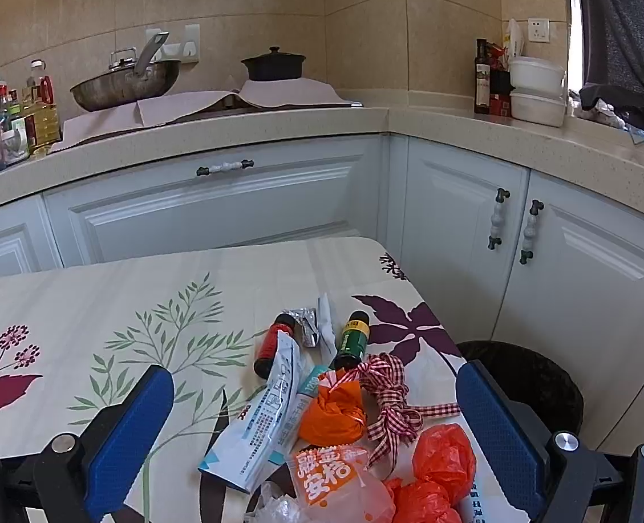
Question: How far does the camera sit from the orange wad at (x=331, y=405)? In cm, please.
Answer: Approximately 20.7 centimeters.

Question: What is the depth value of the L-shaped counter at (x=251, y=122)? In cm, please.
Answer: 65.4 centimeters, roughly.

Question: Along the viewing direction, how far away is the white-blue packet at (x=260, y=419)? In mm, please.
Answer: About 215 millimeters from the camera.

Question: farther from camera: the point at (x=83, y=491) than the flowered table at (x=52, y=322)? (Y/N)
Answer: N

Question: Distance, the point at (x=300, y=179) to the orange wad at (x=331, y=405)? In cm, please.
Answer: roughly 63.5 centimeters

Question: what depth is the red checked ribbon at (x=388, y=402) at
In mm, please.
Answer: Maybe 227 millimeters.

